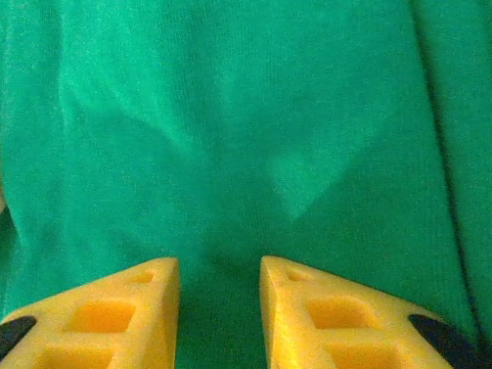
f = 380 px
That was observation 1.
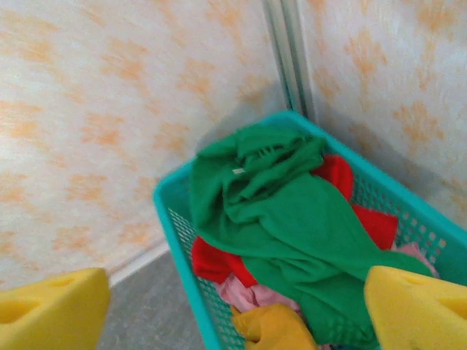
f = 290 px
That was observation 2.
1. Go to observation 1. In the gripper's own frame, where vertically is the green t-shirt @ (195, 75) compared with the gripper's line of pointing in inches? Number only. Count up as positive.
1.6
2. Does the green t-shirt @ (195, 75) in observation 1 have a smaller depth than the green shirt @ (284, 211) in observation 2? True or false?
true
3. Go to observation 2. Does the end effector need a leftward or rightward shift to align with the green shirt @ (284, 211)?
right
